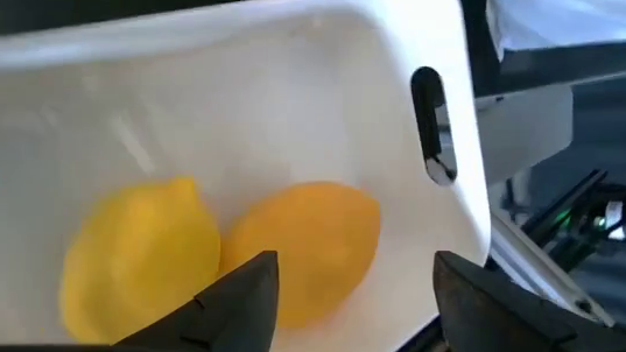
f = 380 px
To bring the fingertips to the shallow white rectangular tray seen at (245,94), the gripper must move 0.050m to the left, 0.043m up and 0.094m forward.
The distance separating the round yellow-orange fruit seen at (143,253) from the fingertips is 0.069m.
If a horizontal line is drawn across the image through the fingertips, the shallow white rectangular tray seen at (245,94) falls above it.
